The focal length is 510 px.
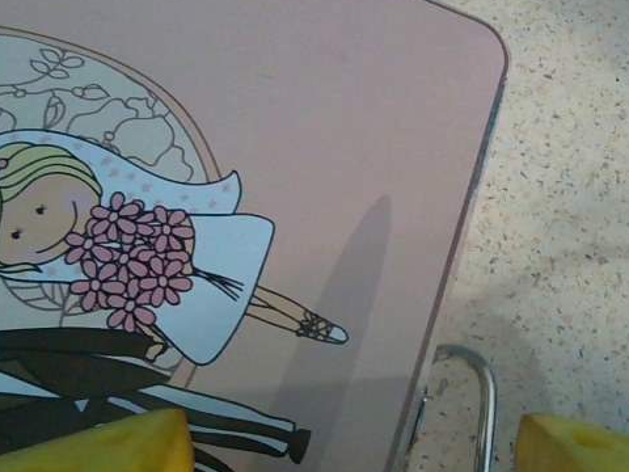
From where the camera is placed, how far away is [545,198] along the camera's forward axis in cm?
23.7

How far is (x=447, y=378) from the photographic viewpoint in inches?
7.64

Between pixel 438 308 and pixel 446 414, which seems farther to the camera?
pixel 446 414

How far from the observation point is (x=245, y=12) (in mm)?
142

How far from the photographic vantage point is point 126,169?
11.8cm

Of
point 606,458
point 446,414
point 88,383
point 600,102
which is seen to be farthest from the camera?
point 600,102

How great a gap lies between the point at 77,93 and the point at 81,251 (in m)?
0.041

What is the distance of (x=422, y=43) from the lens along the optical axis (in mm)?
147

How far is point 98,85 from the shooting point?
12.6 centimetres

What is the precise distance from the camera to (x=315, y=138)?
12.9 centimetres

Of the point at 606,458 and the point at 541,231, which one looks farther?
the point at 541,231

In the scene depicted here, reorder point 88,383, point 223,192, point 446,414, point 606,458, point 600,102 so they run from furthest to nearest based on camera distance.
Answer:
1. point 600,102
2. point 446,414
3. point 223,192
4. point 88,383
5. point 606,458

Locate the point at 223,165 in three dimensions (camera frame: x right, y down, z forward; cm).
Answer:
(-2.1, -1.6, 12.2)

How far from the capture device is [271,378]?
0.337ft

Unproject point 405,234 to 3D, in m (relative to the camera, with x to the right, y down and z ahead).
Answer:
(0.022, 0.000, 0.121)

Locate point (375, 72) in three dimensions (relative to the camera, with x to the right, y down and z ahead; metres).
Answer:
(0.017, -0.045, 0.140)

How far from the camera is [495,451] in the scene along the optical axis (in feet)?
0.606

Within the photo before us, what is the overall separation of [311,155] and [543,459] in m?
0.082

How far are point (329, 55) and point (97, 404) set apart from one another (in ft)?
0.335

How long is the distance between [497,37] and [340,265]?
0.298 feet

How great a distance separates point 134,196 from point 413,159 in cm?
6.8

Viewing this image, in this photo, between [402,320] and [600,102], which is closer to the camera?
[402,320]

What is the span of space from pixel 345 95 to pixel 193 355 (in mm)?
77
